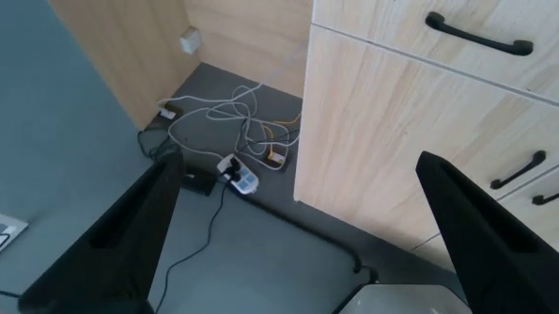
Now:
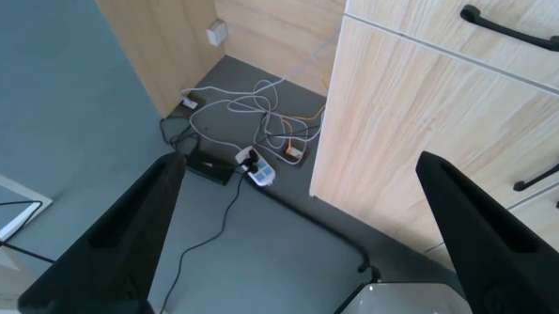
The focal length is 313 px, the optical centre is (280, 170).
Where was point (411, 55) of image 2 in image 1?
[381, 62]
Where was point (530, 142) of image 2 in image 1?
[503, 142]
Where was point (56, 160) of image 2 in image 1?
[31, 180]
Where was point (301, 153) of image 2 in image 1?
[283, 158]
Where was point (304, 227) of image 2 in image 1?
[291, 233]
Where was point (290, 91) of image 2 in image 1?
[269, 96]
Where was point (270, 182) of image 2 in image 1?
[253, 190]
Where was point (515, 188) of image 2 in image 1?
[492, 186]
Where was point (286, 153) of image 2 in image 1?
[268, 159]
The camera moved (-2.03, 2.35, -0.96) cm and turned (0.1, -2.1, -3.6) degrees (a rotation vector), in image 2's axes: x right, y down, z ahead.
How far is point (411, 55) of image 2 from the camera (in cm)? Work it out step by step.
In image 1: (381, 62)
Lens distortion: small
With the camera's turn undone = (381, 62) rotated by (-0.1, 2.1, 3.6) degrees = (400, 68)
Parallax in y = 68 - 55 = 13 px
Pixels from centre = 68 - 170 = -102 px
Depth = (focal length × move down - pixels from centre × move ahead) / parallax = (313 × 2.35 - (-102) × (-0.96)) / 13 = (735.55 - 97.92) / 13 = 637.63 / 13 = 49.0 cm
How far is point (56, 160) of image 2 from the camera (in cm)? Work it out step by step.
In image 1: (31, 180)
Lens distortion: small
With the camera's turn undone = (31, 180) rotated by (-0.1, 2.1, 3.6) degrees = (49, 165)
Parallax in x = 49 - 56 = -7 px, too small to triangulate
Depth ≈ 114.4 cm
